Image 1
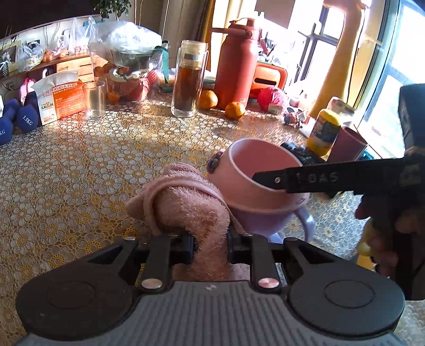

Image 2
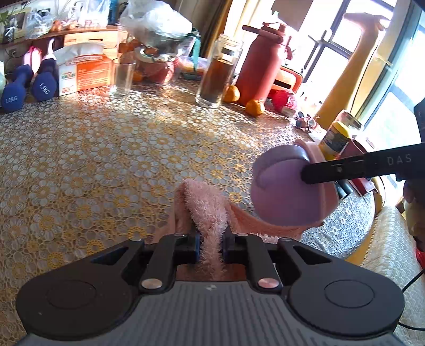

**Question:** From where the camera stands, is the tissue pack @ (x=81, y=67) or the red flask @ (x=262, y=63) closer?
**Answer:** tissue pack

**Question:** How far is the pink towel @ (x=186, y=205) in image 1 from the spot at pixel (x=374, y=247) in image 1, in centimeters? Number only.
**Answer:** 15.6

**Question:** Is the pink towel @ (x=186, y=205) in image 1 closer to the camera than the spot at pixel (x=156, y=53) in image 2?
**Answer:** Yes

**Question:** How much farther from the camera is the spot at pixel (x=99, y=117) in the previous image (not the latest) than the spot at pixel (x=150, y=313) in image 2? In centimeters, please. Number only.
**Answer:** 33.3

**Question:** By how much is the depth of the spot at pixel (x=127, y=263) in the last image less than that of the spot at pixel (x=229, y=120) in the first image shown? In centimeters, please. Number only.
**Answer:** 40.7

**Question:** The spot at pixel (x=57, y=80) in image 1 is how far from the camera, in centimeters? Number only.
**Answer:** 31.7

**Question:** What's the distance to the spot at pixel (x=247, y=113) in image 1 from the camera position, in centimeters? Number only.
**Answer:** 53.8

